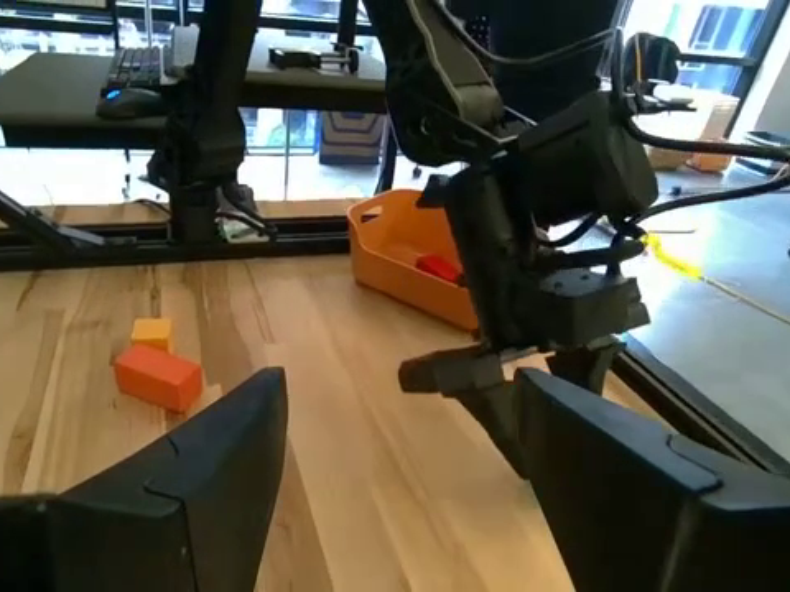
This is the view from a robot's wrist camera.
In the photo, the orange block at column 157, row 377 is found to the left of the gripper.
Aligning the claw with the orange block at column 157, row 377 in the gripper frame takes 15.9 cm left and 13.9 cm down.
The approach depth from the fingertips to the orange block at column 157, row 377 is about 25.6 cm.
